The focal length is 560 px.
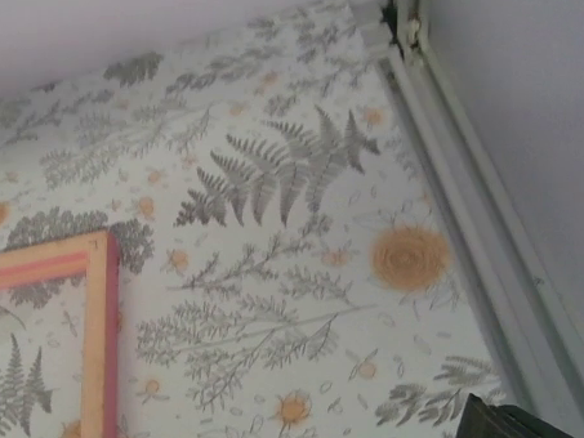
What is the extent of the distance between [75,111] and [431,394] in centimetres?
37.9

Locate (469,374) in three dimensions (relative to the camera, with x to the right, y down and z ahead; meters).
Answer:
(0.096, 0.086, 0.320)

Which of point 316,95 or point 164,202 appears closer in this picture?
point 164,202

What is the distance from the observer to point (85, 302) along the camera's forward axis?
13.90 inches

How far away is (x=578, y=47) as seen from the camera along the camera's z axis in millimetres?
300

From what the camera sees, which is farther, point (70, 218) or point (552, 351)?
point (70, 218)

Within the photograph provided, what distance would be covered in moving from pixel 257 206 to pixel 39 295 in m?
0.174

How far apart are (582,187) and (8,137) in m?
0.448

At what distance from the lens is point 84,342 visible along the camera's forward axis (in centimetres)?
33.6

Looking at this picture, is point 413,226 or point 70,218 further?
point 70,218

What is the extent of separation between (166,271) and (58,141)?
183 millimetres

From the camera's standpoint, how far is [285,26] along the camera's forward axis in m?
0.507

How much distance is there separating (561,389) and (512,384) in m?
0.024

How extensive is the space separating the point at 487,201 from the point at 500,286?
2.83 inches

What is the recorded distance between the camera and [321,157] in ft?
1.374

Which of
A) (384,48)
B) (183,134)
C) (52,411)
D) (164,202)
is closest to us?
(52,411)

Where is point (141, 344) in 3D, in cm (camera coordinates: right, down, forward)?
(-10.0, 8.3, 35.2)

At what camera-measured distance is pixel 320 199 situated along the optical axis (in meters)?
0.399

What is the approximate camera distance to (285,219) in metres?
0.392

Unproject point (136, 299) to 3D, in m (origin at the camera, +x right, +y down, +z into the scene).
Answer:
(-0.109, 0.056, 0.371)

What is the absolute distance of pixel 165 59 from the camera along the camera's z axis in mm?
508

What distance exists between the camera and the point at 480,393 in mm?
314

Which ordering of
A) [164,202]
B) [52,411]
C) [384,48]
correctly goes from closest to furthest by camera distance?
1. [52,411]
2. [164,202]
3. [384,48]
